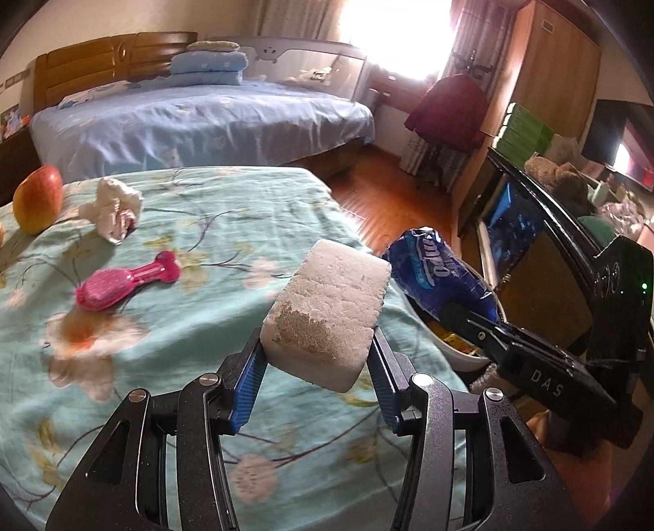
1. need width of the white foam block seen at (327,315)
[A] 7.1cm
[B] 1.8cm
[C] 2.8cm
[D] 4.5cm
[D] 4.5cm
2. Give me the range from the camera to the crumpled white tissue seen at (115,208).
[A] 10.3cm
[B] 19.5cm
[B] 19.5cm
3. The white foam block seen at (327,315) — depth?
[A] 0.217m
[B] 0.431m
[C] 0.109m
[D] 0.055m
[C] 0.109m
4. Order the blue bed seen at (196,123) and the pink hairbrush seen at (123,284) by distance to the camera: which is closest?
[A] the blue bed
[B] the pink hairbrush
[B] the pink hairbrush
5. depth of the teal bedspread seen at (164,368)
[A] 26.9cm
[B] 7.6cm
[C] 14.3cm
[C] 14.3cm
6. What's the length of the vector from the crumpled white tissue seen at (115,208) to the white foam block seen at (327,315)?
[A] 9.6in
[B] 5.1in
[A] 9.6in
